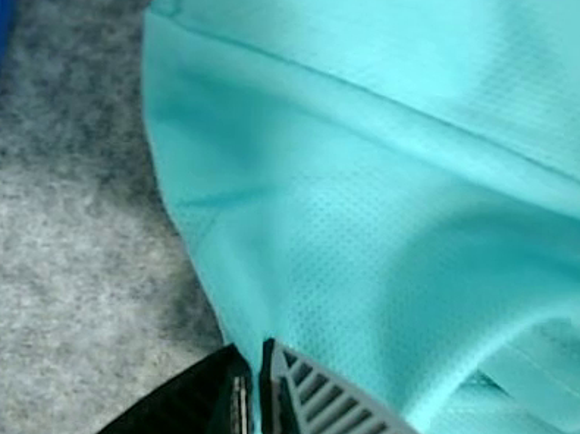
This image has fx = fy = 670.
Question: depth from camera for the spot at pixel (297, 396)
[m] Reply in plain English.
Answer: Around 0.111 m.

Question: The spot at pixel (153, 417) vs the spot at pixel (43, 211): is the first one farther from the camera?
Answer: Nope.

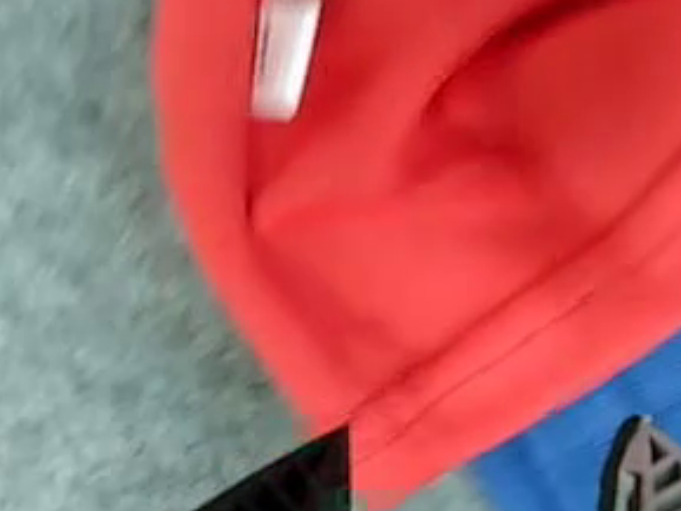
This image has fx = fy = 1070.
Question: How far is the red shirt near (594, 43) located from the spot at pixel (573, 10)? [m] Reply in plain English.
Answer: About 0.008 m apart.

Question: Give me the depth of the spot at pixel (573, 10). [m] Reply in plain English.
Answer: I'd estimate 0.160 m.

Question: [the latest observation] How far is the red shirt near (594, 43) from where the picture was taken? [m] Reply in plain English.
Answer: Estimated at 0.155 m.

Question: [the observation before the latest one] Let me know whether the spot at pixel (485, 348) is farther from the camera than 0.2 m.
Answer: Nope.

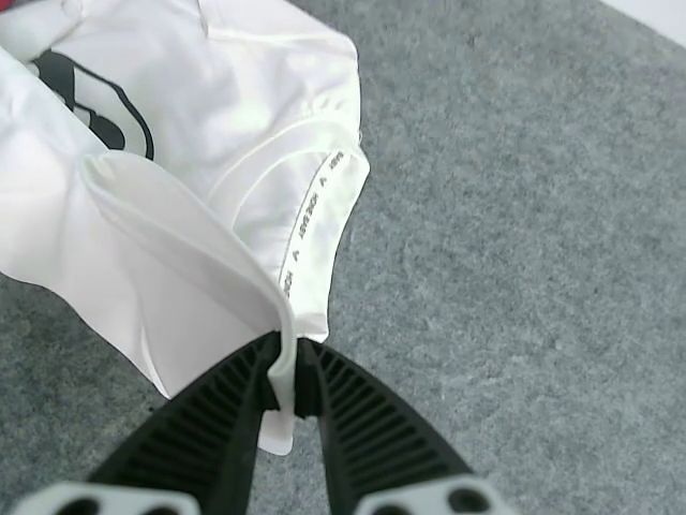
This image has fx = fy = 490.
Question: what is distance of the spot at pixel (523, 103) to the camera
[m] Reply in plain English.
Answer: The spot at pixel (523, 103) sits about 0.310 m away.

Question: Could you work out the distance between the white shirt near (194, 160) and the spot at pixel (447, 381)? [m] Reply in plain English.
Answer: Somewhere around 0.166 m.

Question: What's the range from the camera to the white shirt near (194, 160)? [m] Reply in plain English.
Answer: I'd say 0.230 m.

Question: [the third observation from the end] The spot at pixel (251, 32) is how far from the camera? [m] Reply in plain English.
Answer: That's 0.118 m.

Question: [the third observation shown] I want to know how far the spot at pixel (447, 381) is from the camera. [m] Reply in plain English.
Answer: Depth: 0.251 m.

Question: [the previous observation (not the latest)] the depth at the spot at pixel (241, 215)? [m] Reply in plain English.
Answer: The spot at pixel (241, 215) sits about 0.161 m away.

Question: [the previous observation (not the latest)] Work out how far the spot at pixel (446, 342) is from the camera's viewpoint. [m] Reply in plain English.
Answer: It's 0.160 m away.

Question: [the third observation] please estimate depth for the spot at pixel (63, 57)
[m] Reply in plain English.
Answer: The spot at pixel (63, 57) sits about 0.244 m away.

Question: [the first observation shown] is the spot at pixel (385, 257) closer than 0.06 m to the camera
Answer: Nope.

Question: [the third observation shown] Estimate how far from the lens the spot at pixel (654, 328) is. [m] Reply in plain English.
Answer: Close to 0.278 m.

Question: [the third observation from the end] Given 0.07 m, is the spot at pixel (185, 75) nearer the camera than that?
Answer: Nope.

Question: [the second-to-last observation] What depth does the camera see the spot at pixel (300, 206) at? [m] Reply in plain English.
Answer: 0.160 m or so.

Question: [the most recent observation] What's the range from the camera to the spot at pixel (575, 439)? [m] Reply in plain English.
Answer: 0.253 m or so.

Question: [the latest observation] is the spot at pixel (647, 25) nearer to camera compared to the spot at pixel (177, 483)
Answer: Nope.

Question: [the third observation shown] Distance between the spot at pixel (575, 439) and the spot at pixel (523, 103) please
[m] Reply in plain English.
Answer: Just about 0.199 m.

